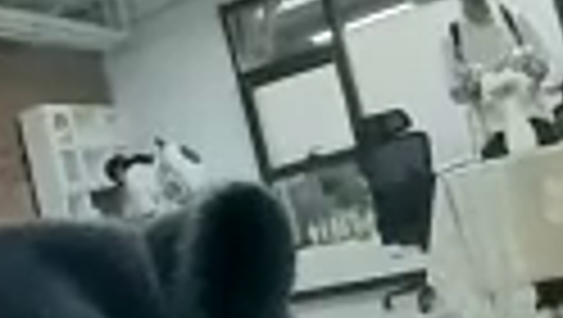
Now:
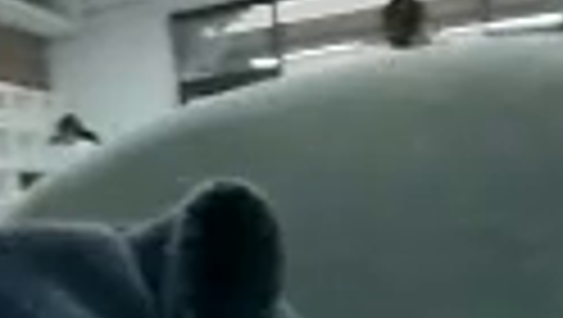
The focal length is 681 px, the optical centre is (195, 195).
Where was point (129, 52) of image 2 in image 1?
[185, 51]
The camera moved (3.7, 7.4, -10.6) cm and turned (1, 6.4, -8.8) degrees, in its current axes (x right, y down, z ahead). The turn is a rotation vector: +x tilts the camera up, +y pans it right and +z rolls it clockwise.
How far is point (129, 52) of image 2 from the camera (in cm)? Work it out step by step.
Same point in image 1: (185, 51)
Lens distortion: small
With the camera's turn undone = (185, 51) rotated by (-1, -6.4, 8.8) degrees = (130, 57)
Disparity in y = 57 − 52 = 5 px, too small to triangulate
Depth by eye ≈ 564.6 cm
